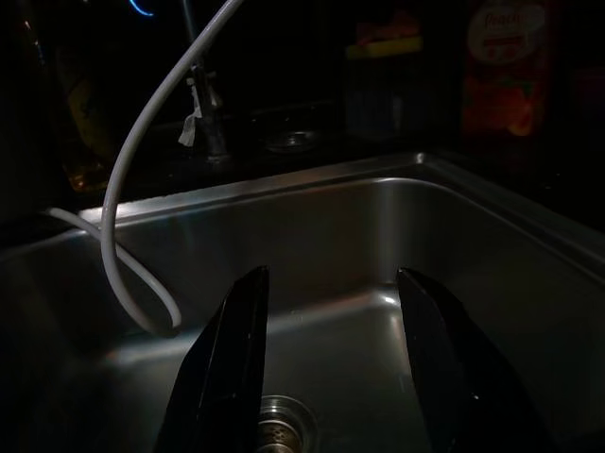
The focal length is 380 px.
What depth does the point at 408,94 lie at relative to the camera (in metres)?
0.490

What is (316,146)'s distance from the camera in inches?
20.21

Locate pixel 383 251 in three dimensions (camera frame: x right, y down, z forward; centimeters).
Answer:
(11.0, 4.4, 50.5)

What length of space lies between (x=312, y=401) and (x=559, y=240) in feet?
0.976

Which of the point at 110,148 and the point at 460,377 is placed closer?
the point at 460,377

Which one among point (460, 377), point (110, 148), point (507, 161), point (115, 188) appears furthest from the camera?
point (110, 148)

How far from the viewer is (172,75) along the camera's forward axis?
350 millimetres

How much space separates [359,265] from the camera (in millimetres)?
514

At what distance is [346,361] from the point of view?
46.7 cm

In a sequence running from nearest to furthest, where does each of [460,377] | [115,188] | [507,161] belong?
1. [460,377]
2. [115,188]
3. [507,161]

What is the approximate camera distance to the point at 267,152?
0.512 m

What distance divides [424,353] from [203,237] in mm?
406

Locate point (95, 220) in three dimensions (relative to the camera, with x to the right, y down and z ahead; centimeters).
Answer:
(-24.0, 0.3, 44.7)

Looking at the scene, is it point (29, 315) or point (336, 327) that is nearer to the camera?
point (29, 315)

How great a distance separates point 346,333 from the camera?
1.644 feet

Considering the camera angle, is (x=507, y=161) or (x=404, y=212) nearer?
(x=507, y=161)

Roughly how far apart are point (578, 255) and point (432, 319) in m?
0.263

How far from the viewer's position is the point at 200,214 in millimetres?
459

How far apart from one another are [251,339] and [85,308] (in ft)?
1.497

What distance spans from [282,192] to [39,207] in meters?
0.271

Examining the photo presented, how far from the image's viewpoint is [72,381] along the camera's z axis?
445 millimetres

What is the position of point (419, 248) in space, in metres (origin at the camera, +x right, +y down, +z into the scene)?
(0.147, 0.037, 0.471)

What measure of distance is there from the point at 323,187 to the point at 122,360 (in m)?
0.332
